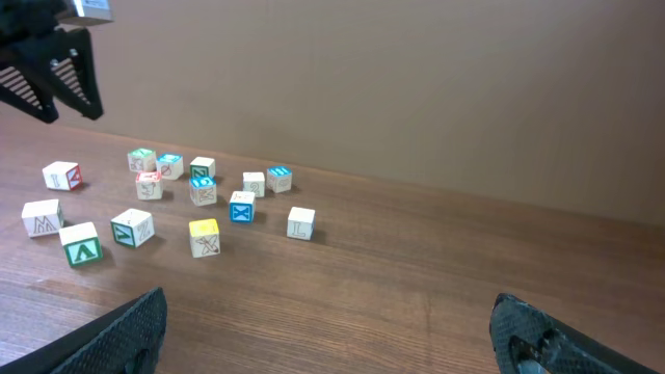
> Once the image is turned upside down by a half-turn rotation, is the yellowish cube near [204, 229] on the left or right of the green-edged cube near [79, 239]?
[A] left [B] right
[A]
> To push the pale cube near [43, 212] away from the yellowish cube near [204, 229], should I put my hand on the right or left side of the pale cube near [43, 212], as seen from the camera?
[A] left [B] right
[B]
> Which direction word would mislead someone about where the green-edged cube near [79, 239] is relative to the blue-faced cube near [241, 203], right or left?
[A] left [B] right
[B]
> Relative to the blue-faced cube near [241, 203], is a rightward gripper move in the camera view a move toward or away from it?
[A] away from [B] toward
[A]
